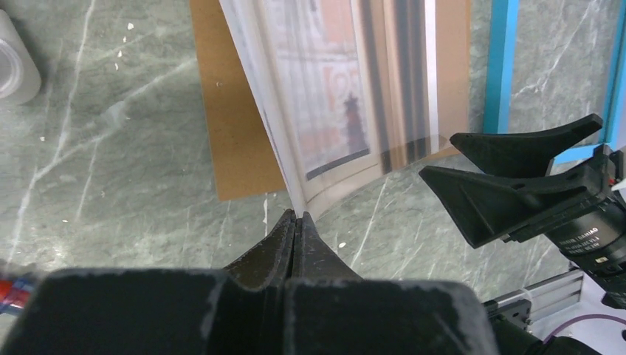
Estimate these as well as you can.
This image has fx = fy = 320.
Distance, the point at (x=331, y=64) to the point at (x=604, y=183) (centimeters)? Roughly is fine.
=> Around 22 centimeters.
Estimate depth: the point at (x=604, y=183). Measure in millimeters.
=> Around 205 millimeters.
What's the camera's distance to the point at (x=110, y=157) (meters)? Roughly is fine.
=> Around 0.23 meters.
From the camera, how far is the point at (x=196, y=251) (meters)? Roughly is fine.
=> Around 0.27 meters.
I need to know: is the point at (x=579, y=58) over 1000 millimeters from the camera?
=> No.
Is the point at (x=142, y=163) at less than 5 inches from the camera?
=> No.
